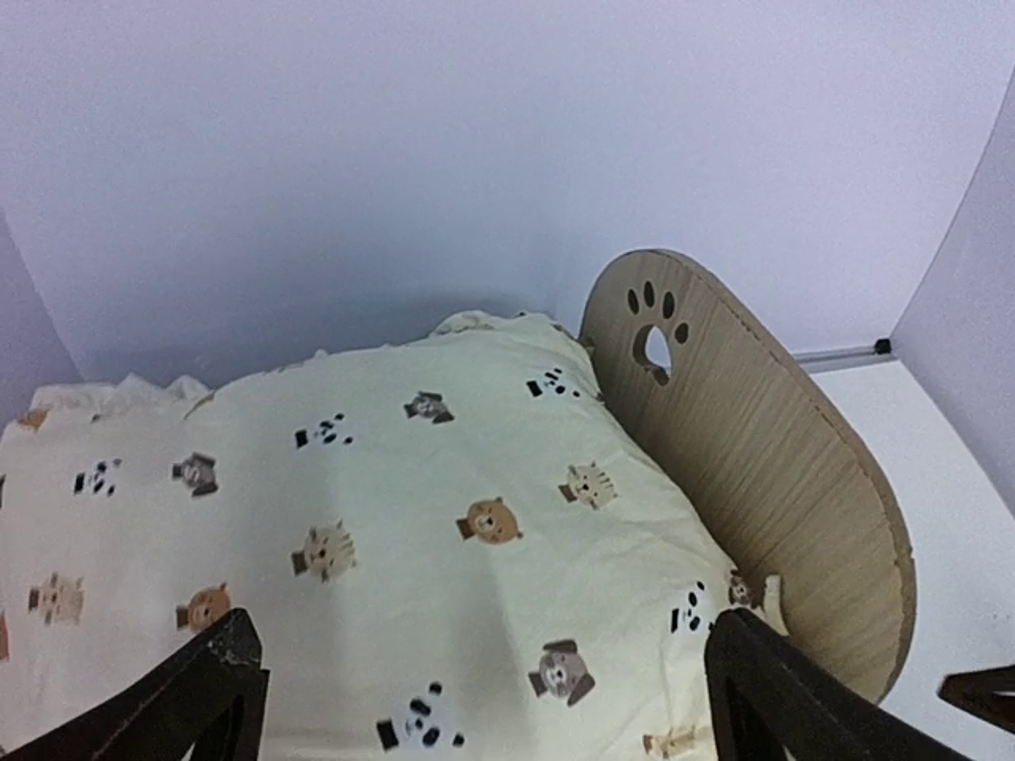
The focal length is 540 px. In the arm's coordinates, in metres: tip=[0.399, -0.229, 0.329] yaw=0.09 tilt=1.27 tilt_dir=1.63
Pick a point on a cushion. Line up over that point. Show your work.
Cushion: at (363, 508)
Going straight down, the gripper lands at: (463, 739)
Offset right in the picture: about -0.052 m
Offset up in the picture: about 0.110 m
Picture right, in the arm's axes = (cos(yaw), sin(yaw)) = (cos(0.09), sin(0.09)) = (0.996, 0.090)
Picture up, in the arm's axes = (-sin(yaw), cos(yaw)) = (-0.090, 0.996)
Move = offset right * picture right + offset up * picture up = -0.052 * (0.996, 0.090) + 0.110 * (-0.090, 0.996) = (-0.062, 0.105) m
Goal = tip + move = (0.399, -0.229) + (-0.062, 0.105) = (0.337, -0.124) m
Distance to move = sqrt((-0.062)^2 + 0.105^2) = 0.122 m
Lined up before the move (within 0.02 m)? 0.122 >= 0.02, so no
